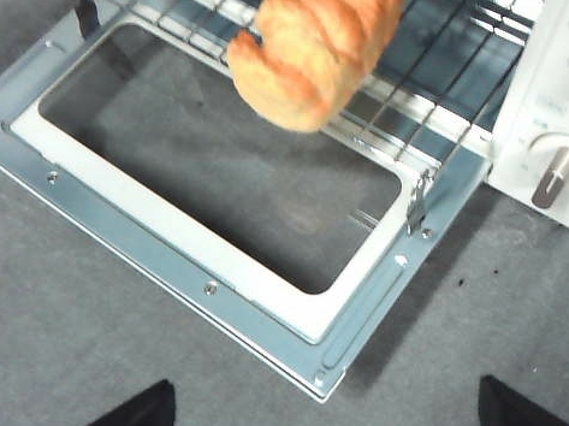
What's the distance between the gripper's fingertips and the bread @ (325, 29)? The bread @ (325, 29) is 18.3 cm away.
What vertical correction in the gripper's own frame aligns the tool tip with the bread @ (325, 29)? It's 8.3 cm up.
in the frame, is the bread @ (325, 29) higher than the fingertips Yes.
